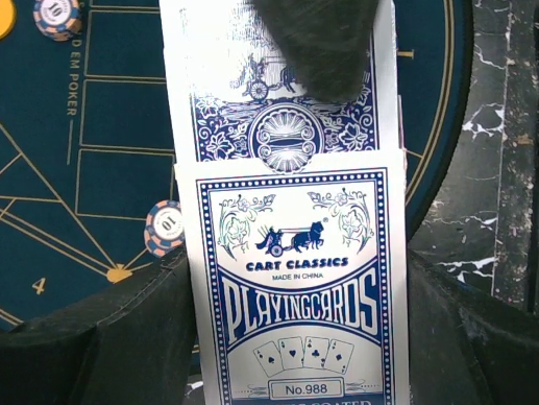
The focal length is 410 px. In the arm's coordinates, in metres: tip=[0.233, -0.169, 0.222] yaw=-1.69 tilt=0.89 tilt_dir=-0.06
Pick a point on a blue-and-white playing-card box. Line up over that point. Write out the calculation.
Blue-and-white playing-card box: at (296, 314)
Where the gripper would land: (298, 252)
Gap right in the picture ≈ 0.003 m
Gap up in the picture ≈ -0.015 m
Picture right, in the arm's axes = (cos(yaw), sin(yaw)) = (cos(-1.69), sin(-1.69)) = (-0.119, -0.993)
Picture up, in the arm's axes = (-sin(yaw), cos(yaw)) = (0.993, -0.119)
Move = gap right × picture right + gap up × picture up = 0.003 × (-0.119, -0.993) + (-0.015) × (0.993, -0.119) = (-0.015, -0.001) m
New position = tip + move = (0.233, -0.169) + (-0.015, -0.001) = (0.218, -0.170) m
Distance to move = √((-0.015)² + (-0.001)²) = 0.015 m
Lined up already (within 0.02 m)? 0.015 < 0.02, so yes
